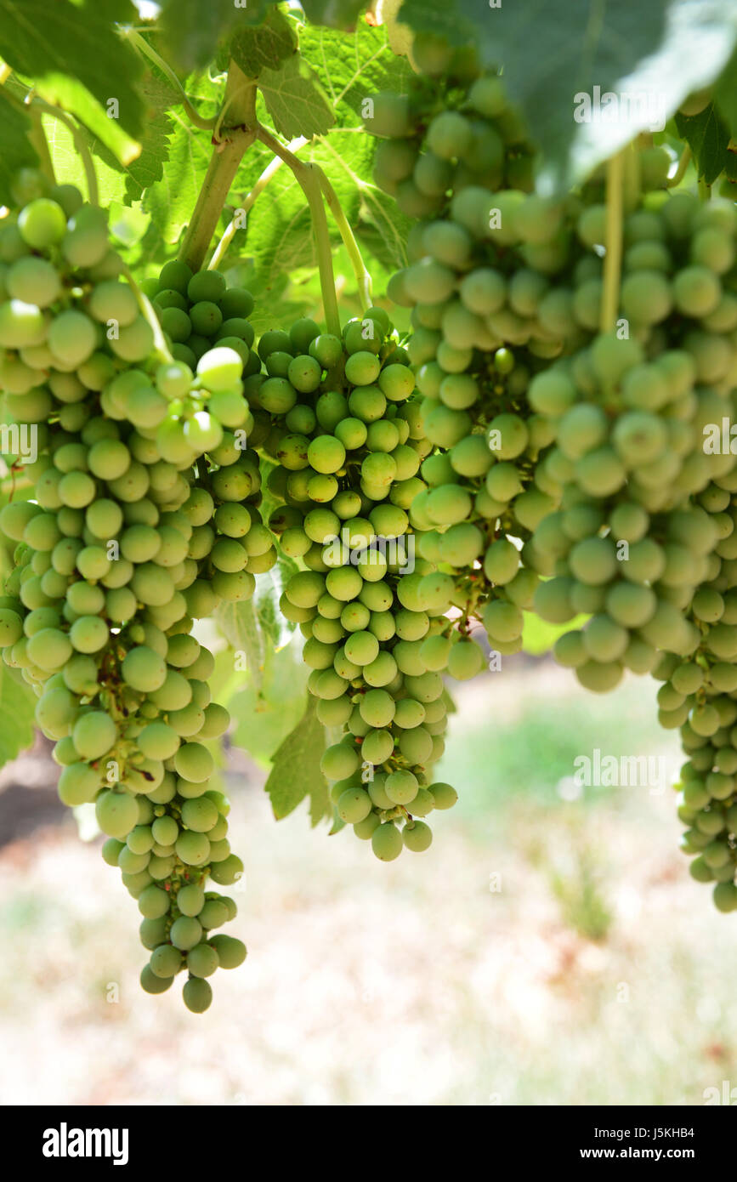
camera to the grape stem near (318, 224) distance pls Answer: 551 mm
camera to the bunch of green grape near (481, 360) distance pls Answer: 448 mm
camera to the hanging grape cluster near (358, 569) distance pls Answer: 521 mm
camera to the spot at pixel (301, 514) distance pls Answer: 530 mm
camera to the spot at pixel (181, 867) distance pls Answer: 528 mm
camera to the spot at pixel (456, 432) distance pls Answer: 450 mm
